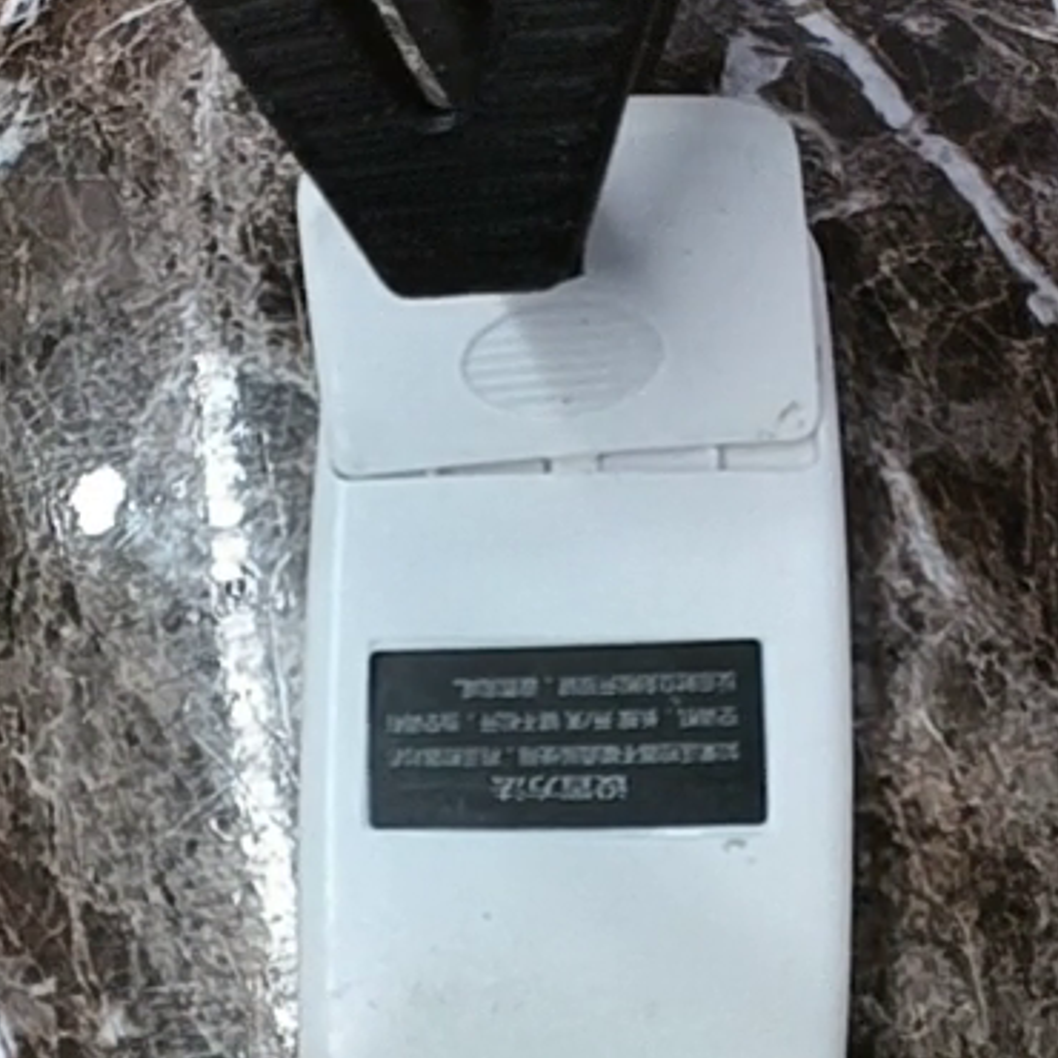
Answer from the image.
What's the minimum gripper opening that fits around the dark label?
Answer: 16 mm
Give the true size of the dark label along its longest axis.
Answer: 36 mm
